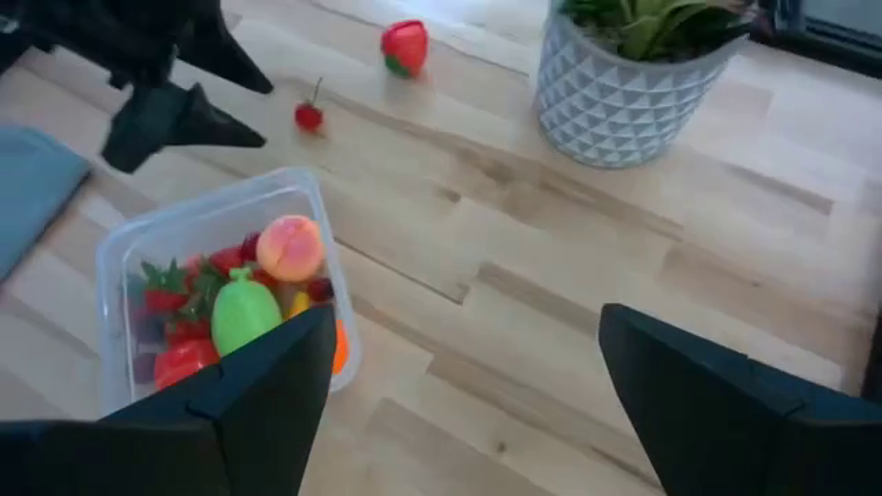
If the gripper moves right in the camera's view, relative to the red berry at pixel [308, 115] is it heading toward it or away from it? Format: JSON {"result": "away from it"}
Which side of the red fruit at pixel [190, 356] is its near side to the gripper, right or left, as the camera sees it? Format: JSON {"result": "right"}
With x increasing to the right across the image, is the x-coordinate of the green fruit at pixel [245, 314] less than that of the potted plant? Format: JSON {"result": "yes"}
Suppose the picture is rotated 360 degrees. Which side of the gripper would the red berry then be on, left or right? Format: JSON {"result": "left"}
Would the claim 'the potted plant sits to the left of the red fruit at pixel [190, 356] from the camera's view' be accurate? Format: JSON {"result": "no"}
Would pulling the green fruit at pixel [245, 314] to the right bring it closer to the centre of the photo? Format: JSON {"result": "yes"}
